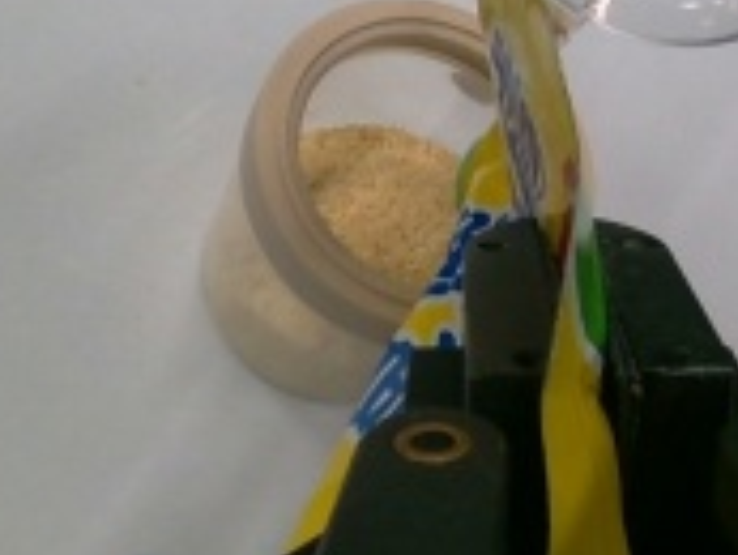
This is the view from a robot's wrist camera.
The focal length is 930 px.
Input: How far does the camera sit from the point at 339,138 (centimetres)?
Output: Roughly 25.7 centimetres.
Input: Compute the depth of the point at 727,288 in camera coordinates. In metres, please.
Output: Roughly 0.327 metres.
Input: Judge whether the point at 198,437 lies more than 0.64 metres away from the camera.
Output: No.
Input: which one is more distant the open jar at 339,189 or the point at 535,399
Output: The open jar at 339,189.
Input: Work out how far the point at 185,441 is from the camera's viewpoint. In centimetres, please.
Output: Roughly 26.3 centimetres.
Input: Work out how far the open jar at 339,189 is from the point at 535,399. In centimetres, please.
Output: Roughly 17.3 centimetres.
